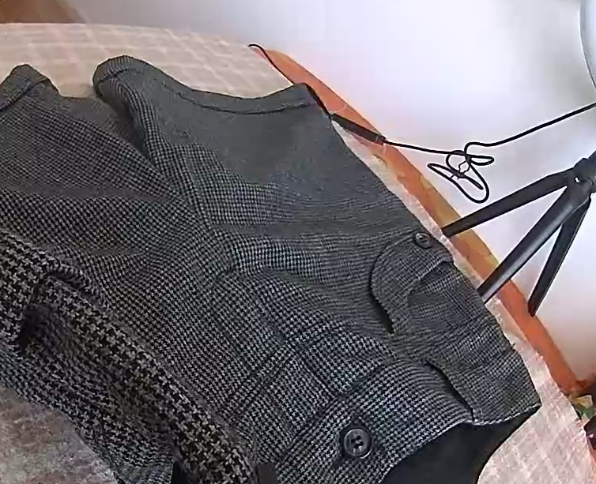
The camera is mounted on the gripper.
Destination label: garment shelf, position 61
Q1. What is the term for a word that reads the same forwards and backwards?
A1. A palindrome

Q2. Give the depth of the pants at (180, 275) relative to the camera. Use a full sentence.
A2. The camera is separated from the pants at (180, 275) by 255 millimetres.

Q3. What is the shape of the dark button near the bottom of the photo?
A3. Round

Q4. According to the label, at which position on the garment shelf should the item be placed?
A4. The item should be placed at position 61.

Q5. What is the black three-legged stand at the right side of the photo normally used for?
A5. Supporting a light or camera

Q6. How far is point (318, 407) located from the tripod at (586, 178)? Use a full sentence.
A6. The 3D distance between point (318, 407) and the tripod at (586, 178) comes to 343 millimetres.

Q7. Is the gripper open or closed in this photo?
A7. No gripper is clearly visible

